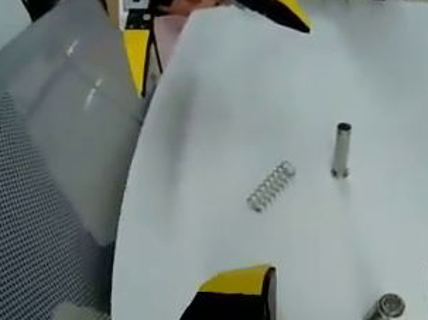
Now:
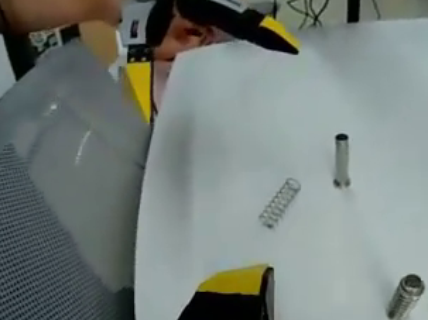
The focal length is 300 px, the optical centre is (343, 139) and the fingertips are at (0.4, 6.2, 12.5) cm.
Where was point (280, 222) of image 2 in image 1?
[269, 207]
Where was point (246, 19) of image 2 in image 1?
out of view
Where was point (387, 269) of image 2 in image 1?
[372, 274]
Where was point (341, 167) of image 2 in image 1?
[340, 156]
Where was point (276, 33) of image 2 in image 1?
[288, 8]
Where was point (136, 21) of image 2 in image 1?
out of view
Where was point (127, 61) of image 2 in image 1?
[126, 27]
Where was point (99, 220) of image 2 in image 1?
[95, 175]
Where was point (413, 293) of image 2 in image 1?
[390, 314]
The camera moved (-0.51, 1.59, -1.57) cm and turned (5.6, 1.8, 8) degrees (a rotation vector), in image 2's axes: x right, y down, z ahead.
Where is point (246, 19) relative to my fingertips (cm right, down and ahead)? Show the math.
Match in image 1: out of view, so can't triangulate
Estimated depth ≈ 26.6 cm
Right of the camera ≈ -9.5 cm
Down from the camera ≈ -11.8 cm
Offset = (right, down, depth) − fingertips = (-9.5, -11.8, 26.6) − (0.4, 6.2, 12.5) = (-9.9, -18.0, 14.1) cm
Is that point where the fingertips would close? no
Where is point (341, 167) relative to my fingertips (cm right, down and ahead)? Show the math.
Match in image 1: (340, 156)
Lens distortion: small
Without the rotation = (340, 156) rotated by (-5.6, -1.8, -8) degrees = (335, 187)
Shift in y = 187 − 167 = 20 px
Pixels from centre = 187 − 139 = 48 px
Depth = (focal length × move down − pixels from centre × move ahead) ÷ shift = (300 × 1.59 − 48 × (-1.57)) ÷ 20 = (477 − (-75.36)) ÷ 20 = 552.36 ÷ 20 = 27.6 cm
Right of the camera = (x − centre x) × depth ÷ focal length = (341 − 343) × 27.6 ÷ 300 = -0.2 cm
Down from the camera = (y − centre y) × depth ÷ focal length = (167 − 139) × 27.6 ÷ 300 = 2.6 cm
Offset = (right, down, depth) − fingertips = (-0.2, 2.6, 27.6) − (0.4, 6.2, 12.5) = (-0.6, -3.6, 15.1) cm
Is that point where the fingertips would close? no
